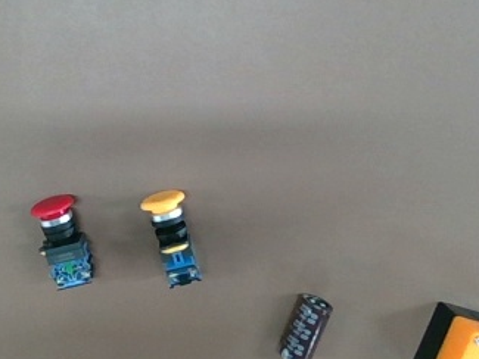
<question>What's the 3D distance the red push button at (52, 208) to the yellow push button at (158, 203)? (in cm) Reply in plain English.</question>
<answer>About 9.1 cm apart.</answer>
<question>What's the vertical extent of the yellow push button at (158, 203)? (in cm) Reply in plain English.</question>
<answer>Its top is 2.9 cm up.</answer>
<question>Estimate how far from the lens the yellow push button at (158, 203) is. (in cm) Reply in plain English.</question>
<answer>48.4 cm, roughly.</answer>
